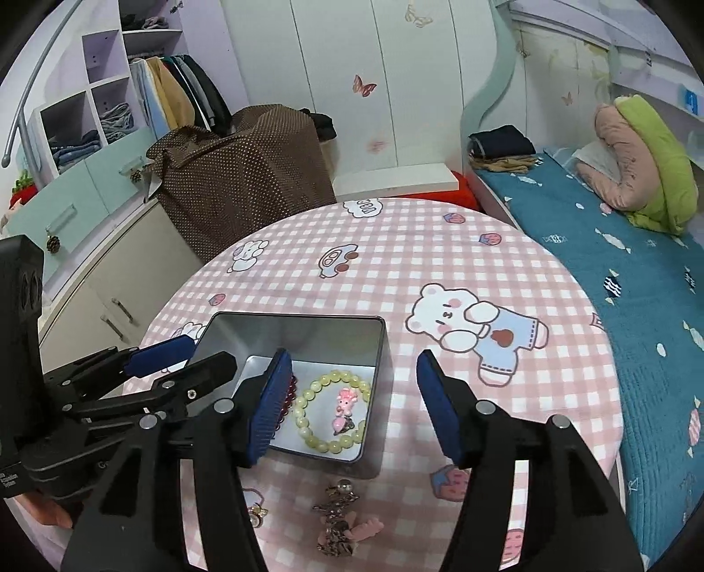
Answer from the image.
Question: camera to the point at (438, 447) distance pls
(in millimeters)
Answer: 159 mm.

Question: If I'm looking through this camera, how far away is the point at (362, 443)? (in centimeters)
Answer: 11.5 cm.

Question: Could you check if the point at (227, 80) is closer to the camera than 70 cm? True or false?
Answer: False.

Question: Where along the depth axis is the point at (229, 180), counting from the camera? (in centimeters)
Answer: 73.6 cm.

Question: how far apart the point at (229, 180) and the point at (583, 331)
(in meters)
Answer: 0.894 m.

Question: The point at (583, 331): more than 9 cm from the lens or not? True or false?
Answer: True.

